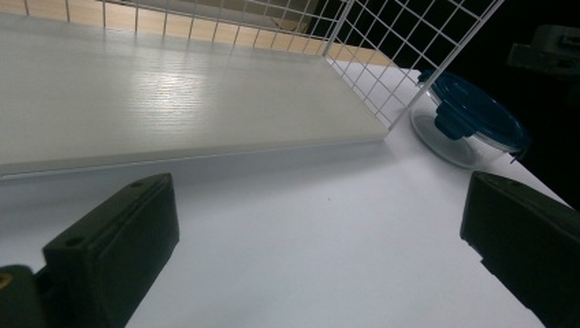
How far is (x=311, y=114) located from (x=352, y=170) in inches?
2.79

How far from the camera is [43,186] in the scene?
167mm

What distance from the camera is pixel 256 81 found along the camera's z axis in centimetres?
30.5

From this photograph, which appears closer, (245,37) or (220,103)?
(220,103)

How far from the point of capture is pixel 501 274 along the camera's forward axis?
79 millimetres

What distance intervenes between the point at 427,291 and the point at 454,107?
218 mm

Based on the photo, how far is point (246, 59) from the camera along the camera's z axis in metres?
0.326

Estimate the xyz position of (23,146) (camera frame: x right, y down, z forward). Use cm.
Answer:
(-15.1, -1.0, 16.7)

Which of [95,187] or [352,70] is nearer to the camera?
[95,187]

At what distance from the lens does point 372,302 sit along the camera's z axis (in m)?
0.203

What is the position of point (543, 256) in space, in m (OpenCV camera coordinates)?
(0.058, 0.021, 0.067)

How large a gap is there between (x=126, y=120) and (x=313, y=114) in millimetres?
173

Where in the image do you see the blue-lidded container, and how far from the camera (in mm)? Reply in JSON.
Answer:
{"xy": [471, 112], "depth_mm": 350}

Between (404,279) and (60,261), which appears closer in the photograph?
(60,261)

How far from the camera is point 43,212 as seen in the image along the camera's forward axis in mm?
159

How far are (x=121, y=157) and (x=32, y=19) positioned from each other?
154 millimetres

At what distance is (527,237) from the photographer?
7.1 cm

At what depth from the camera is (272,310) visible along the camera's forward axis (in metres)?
0.173
